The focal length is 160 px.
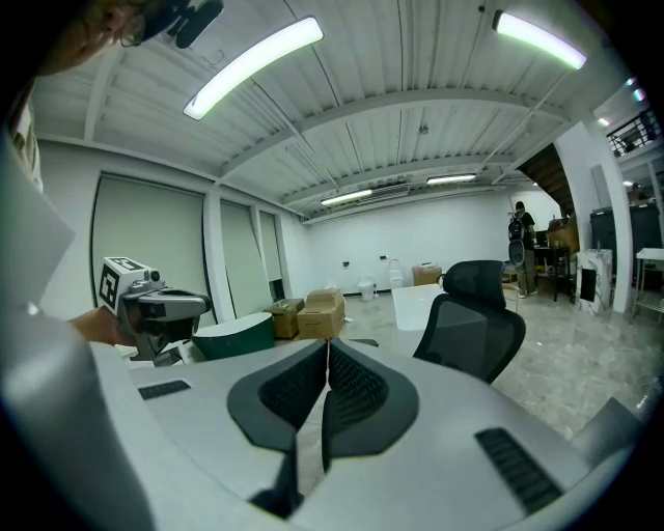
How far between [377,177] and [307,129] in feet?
6.21

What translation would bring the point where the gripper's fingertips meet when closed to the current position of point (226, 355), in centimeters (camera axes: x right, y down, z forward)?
(-121.5, 101.1, 132.1)

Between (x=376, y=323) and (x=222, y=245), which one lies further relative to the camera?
(x=376, y=323)

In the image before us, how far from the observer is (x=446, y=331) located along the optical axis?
631 millimetres

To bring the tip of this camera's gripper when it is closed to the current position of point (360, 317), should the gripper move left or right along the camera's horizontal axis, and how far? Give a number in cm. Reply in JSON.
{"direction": "right", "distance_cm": 55.1}

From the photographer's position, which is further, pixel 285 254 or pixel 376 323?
pixel 285 254

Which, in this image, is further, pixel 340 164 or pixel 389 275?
pixel 389 275

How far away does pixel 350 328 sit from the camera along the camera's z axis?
2.59 meters

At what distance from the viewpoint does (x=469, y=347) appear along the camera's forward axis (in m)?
0.46

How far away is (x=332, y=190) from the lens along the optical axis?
323.2 centimetres

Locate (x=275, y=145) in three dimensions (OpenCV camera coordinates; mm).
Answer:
(-721, -1455, 1611)

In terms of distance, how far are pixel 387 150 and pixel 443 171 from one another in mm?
1813

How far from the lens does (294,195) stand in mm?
3476

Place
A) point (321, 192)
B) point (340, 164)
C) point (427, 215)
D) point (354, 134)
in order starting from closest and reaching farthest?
1. point (354, 134)
2. point (340, 164)
3. point (321, 192)
4. point (427, 215)

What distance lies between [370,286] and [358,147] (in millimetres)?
3226

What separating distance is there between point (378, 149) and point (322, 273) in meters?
3.78

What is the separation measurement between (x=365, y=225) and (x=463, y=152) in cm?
308.4

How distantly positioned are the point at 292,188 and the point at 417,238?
3597 millimetres

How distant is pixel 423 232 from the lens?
4.09 meters

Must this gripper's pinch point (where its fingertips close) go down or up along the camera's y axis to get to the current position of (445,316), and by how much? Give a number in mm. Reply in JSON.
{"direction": "down", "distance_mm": 227}

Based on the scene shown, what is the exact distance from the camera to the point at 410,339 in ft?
3.67

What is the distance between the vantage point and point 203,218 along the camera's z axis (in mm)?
2007

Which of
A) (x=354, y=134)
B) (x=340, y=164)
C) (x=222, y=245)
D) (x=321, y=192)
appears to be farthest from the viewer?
(x=321, y=192)

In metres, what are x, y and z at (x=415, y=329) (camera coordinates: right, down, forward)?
(0.654, 0.533, 1.105)

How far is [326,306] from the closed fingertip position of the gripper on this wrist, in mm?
2524

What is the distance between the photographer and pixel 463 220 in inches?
145.72

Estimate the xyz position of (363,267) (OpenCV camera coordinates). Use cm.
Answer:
(91.3, 13.8, 465.4)
